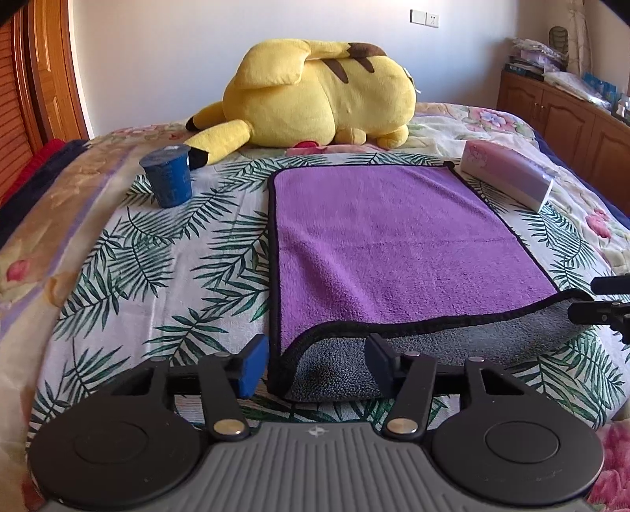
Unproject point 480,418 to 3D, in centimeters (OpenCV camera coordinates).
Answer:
(4.0, 3.6, 5.8)

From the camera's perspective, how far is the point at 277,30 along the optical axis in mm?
1081

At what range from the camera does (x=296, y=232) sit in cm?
28.1

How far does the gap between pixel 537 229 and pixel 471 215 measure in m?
0.117

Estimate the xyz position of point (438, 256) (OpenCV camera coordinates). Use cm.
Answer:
(11.5, -1.5, 26.5)

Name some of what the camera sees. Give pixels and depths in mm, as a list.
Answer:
- bed (130,276): 246 mm
- purple towel (394,244): 277 mm

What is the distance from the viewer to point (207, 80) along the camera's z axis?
1209mm

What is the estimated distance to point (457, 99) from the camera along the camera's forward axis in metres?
1.406

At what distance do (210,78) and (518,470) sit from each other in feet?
5.508

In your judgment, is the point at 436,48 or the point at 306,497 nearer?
the point at 306,497

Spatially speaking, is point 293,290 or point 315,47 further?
point 315,47

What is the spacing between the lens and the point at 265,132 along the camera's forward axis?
472mm

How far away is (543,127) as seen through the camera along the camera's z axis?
1088 mm

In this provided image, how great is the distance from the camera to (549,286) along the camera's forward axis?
0.236m

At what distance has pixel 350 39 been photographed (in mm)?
1156

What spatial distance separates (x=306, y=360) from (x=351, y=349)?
1.21 inches

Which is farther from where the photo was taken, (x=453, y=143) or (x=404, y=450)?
(x=453, y=143)

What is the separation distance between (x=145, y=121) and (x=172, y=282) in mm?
1587
